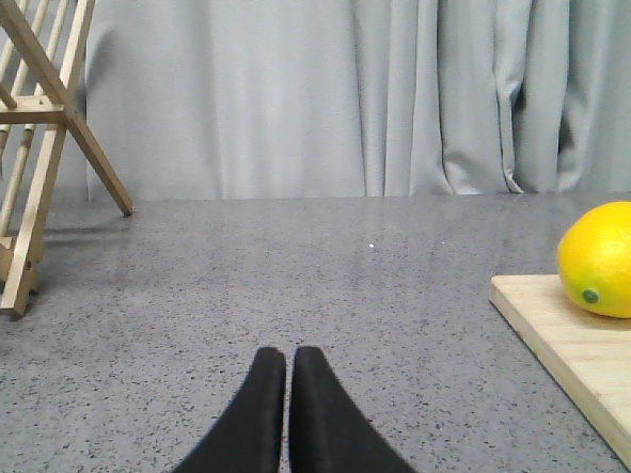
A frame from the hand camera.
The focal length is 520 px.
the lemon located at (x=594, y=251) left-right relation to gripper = right
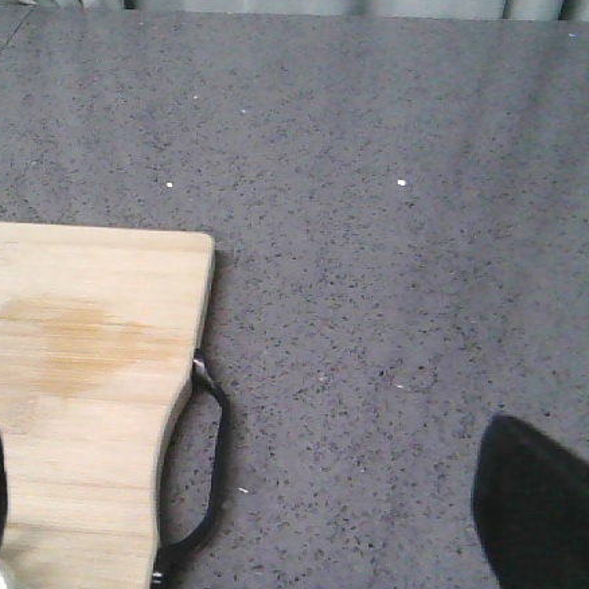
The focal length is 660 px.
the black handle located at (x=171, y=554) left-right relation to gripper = left
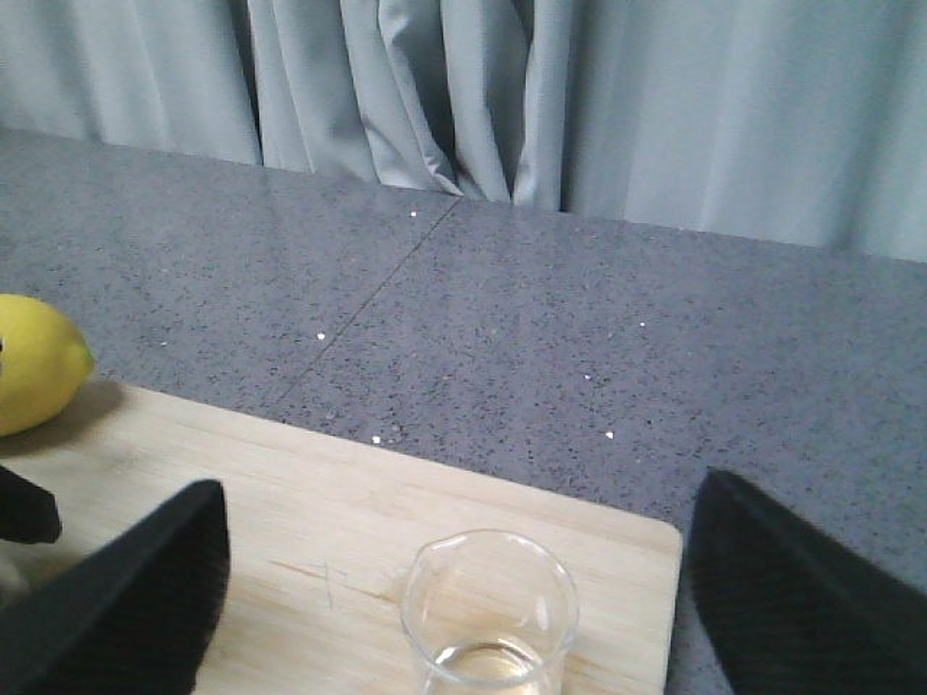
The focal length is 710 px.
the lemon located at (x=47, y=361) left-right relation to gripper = left
